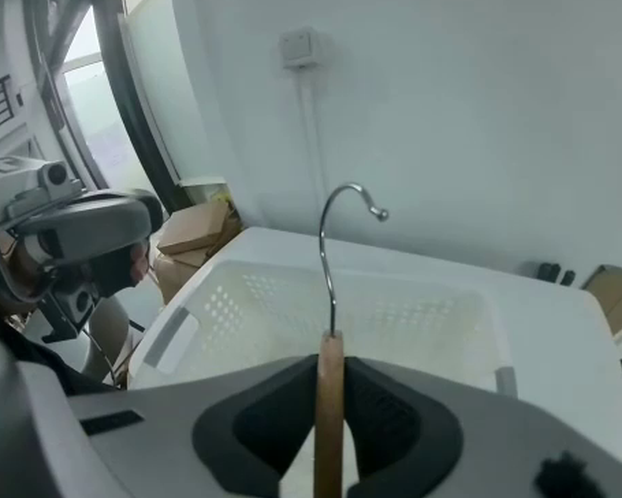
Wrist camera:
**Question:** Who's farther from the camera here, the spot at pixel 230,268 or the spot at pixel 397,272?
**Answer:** The spot at pixel 397,272.

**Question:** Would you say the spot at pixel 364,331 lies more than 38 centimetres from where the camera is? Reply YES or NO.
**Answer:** NO.

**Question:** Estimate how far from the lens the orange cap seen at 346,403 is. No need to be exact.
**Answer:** Not in frame.

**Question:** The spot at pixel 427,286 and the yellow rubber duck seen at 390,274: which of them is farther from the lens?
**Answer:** Yellow rubber duck not found.

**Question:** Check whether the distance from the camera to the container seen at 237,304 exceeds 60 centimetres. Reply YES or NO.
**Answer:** NO.

